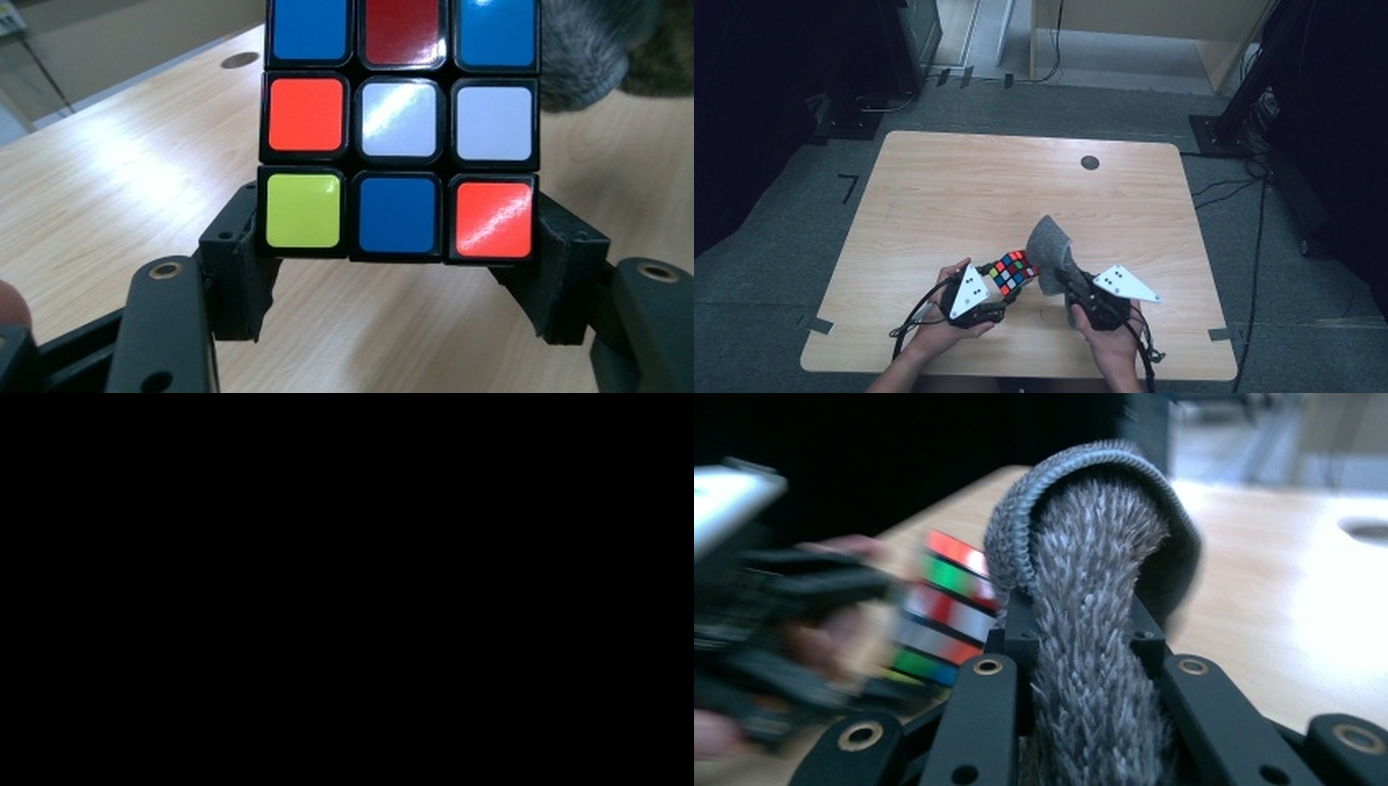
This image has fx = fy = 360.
The straight-line distance between the cloth @ [1095, 596] and the surface at [1171, 469] is 2.153 m.
The straight-line distance between the surface at [1292, 480] and the surface at [1191, 431] is 1.528 m.
The straight-line distance between the surface at [1339, 621] and the surface at [1120, 733] is 0.282 m.
The straight-line distance between the surface at [1038, 636] and the surface at [924, 595] is 0.138 m.
